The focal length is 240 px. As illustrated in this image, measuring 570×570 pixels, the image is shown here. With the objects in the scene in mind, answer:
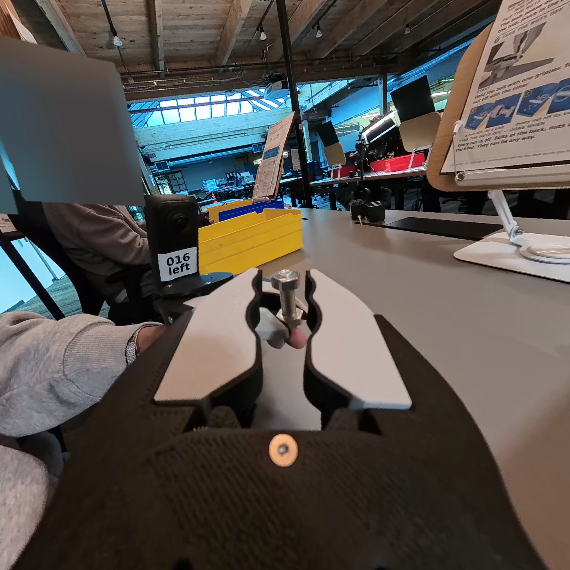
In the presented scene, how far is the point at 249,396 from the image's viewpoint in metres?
0.073

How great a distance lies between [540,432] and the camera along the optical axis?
170 millimetres

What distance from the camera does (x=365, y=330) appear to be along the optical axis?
0.287 ft

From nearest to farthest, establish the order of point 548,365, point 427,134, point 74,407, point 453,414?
1. point 453,414
2. point 548,365
3. point 74,407
4. point 427,134

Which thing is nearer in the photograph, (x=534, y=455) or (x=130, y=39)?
(x=534, y=455)

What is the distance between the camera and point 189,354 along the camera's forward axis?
7.6 cm

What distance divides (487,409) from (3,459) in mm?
407

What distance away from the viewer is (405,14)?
16.124ft

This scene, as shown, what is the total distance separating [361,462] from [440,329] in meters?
0.287

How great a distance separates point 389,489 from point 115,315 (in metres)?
1.313

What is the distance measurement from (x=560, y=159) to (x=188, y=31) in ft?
19.861

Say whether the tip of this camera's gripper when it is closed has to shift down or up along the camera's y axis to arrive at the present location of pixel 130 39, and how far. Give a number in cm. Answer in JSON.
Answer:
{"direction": "up", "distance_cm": 406.7}

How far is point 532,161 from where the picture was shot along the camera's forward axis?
294 millimetres

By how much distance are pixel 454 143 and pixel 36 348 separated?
611 mm

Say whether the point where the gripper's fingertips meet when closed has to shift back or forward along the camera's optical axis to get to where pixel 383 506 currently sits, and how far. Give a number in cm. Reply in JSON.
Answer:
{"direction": "back", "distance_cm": 10.2}

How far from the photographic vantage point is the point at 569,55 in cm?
27.3

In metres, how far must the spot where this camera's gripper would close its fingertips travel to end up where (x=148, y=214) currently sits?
0.147

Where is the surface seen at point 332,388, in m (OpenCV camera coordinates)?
(0.014, 0.029, 0.068)

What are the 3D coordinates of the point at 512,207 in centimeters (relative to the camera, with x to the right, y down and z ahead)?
(164.4, -55.6, 172.7)

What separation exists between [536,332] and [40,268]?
224.63 inches

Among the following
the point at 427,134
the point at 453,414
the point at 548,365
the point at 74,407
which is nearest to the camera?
the point at 453,414

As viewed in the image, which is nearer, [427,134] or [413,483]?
[413,483]

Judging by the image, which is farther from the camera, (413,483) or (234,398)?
(234,398)

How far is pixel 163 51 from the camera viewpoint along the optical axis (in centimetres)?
409.8

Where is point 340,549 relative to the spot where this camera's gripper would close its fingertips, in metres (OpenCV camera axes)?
(0.009, 0.050, -0.107)

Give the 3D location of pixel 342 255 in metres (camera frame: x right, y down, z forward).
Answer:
(0.133, -0.068, 0.557)

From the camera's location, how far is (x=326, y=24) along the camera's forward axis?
195.53 inches
